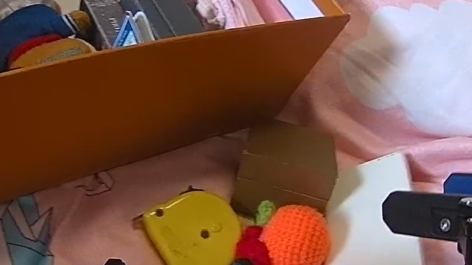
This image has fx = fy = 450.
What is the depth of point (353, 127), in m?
0.317
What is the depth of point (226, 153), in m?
0.316
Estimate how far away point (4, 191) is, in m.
0.251
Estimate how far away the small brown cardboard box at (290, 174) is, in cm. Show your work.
Real size ≈ 5.7 cm
Endpoints: (240, 162), (333, 185)
Size in the image = √((333 − 240)² + (185 − 162)²) = 96 px
Depth = focal length × real size / size in the image = 450 × 5.7 / 96 = 26.7 cm
